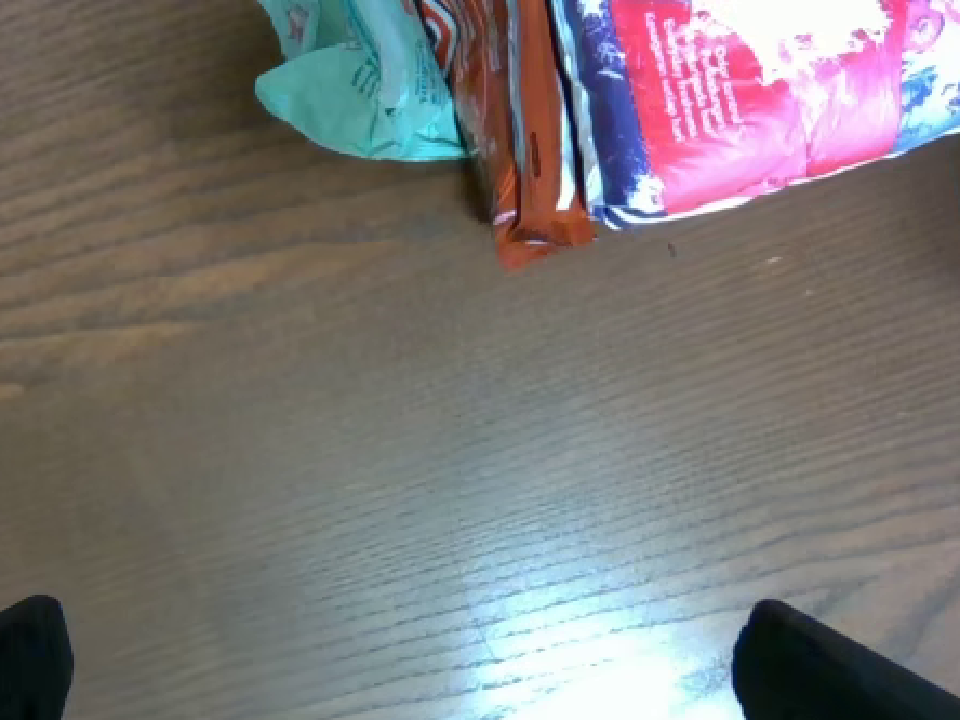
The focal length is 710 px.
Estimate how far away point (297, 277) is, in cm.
27.0
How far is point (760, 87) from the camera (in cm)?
20.9
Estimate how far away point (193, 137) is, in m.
0.268
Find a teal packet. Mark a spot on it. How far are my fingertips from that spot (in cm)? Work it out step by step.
Where the fingertips would meet: pixel (388, 638), depth ≈ 9.5 cm
Teal packet: pixel (355, 89), depth ≈ 22.4 cm
Forward = object depth - fingertip depth = 22.4 - 9.5 = 12.9 cm
Right of the fingertips ≈ -1.2 cm
Down from the fingertips ≈ -13.0 cm
Total distance = sqrt(forward^2 + right^2 + down^2) = sqrt(12.9^2 + (-1.2)^2 + (-13.0)^2) = 18.4 cm
